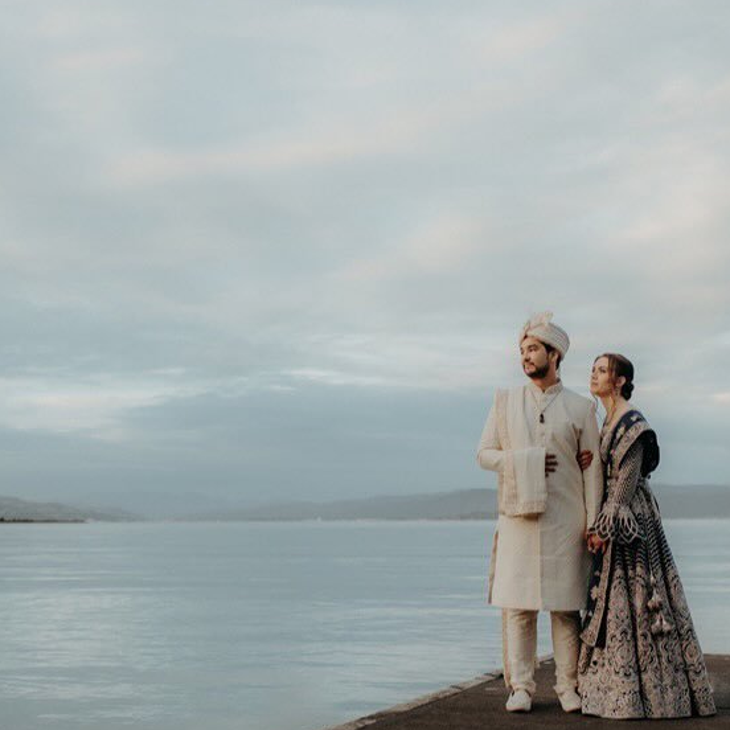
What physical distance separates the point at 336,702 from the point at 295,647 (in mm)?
4883

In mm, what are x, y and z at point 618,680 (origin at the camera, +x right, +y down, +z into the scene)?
(1244, 1550, 5395)

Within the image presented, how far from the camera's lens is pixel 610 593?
5470 millimetres

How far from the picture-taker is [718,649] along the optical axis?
13981mm

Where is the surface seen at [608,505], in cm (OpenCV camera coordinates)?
(122, 70, 552)

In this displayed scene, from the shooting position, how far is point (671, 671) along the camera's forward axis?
5428 mm

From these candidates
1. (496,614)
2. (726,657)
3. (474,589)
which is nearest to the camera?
(726,657)

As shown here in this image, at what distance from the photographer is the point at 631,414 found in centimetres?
566

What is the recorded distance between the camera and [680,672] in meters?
5.46

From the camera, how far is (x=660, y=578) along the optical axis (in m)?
5.43

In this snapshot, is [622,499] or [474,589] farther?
[474,589]

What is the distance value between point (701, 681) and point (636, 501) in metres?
0.95

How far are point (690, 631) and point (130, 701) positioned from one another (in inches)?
257

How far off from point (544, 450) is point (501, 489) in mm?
315

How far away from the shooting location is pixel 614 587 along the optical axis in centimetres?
547

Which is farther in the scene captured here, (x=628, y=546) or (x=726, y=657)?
(x=726, y=657)

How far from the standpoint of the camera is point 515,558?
5590 millimetres

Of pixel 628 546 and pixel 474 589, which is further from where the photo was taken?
pixel 474 589

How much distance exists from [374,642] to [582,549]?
1001 centimetres

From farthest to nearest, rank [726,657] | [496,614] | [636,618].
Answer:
[496,614]
[726,657]
[636,618]

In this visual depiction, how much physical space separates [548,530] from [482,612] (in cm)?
1482

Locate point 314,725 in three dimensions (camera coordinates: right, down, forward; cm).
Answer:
(-43, 303, 929)

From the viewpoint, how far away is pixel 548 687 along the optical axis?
639 cm
